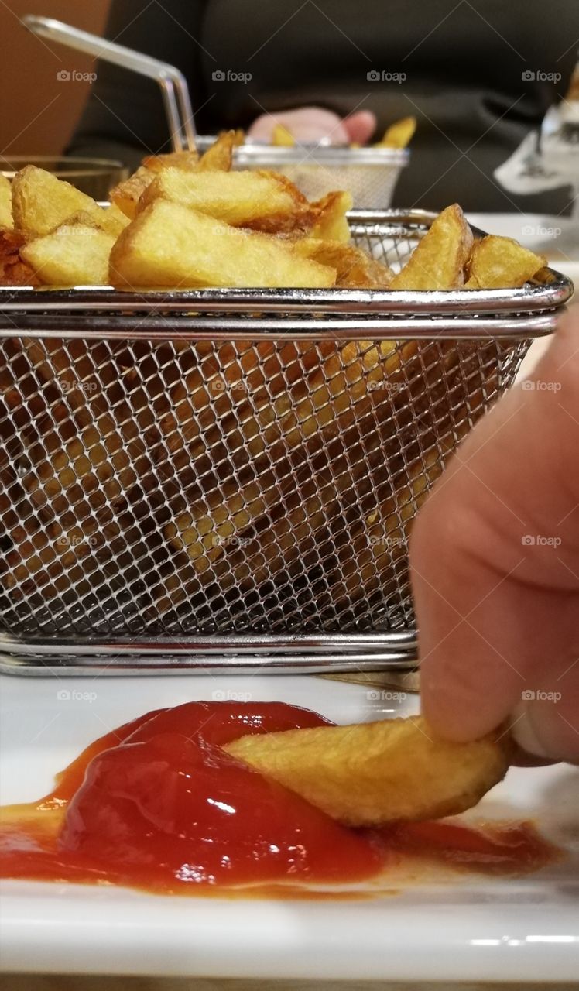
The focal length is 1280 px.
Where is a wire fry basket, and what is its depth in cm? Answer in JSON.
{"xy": [328, 169], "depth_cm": 59.3}
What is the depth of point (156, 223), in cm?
30.1
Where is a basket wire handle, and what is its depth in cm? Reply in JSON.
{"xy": [133, 63], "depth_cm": 48.5}
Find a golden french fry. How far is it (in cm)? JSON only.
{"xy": [378, 769], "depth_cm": 28.5}
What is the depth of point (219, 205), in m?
0.322
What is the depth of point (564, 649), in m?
0.283
